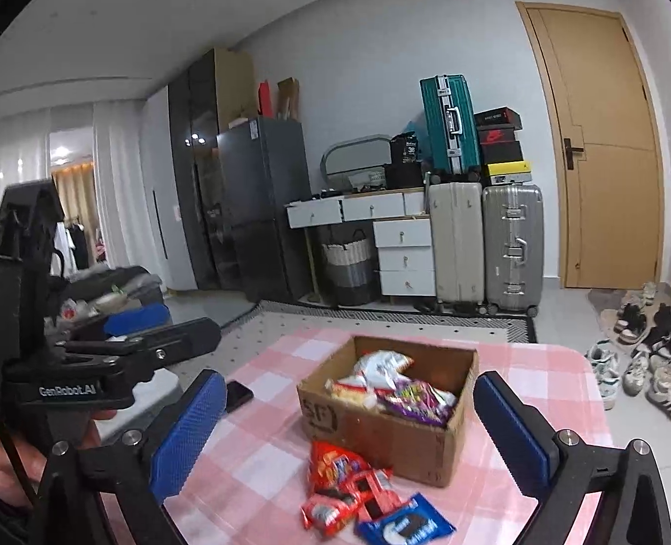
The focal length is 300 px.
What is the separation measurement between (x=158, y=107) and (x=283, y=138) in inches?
70.24

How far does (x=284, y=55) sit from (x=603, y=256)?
3112 mm

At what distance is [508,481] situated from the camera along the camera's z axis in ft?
0.778

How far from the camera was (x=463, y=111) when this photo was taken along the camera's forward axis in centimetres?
140.1

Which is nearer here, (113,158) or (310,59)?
(310,59)

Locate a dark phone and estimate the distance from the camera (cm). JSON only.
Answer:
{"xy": [237, 395], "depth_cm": 48.6}

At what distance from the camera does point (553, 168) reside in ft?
5.095

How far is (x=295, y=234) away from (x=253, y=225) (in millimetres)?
338

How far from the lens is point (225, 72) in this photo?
2.139m

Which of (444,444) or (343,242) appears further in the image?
(343,242)

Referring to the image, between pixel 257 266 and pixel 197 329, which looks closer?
pixel 197 329

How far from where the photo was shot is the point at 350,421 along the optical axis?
0.302 metres

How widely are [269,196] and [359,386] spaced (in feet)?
6.385

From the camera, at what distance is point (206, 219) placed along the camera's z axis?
103.84 inches

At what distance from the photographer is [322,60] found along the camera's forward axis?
2085mm

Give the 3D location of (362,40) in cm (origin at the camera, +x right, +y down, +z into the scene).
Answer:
(18.4, -186.8, 187.5)

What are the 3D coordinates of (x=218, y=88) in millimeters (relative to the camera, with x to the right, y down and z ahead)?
(-1030, -1605, 2118)

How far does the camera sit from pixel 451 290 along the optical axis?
5.541 feet
